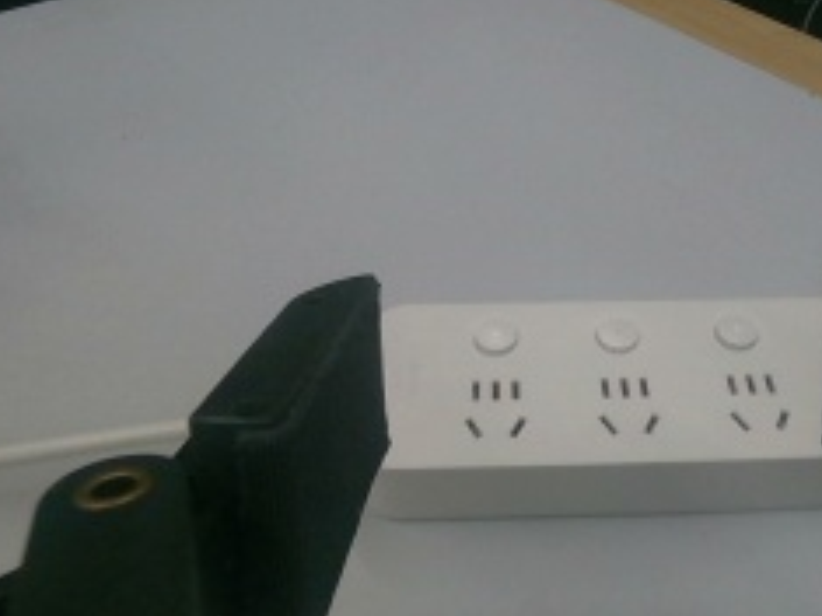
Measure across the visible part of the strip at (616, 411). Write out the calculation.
Physical size ≈ 7.2 cm
Edges: (614, 301), (619, 511)
Apparent size = √((619 − 614)² + (511 − 301)²) = 210 px
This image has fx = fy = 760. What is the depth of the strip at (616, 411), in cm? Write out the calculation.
Depth = focal length × physical size ÷ apparent size = 760 × 7.2 ÷ 210 = 26.1 cm
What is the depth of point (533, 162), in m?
0.38
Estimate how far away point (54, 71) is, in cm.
42.9
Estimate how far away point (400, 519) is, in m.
0.24
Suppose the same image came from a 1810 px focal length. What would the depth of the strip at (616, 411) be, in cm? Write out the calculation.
Depth = focal length × physical size ÷ apparent size = 1810 × 7.2 ÷ 210 = 62.1 cm
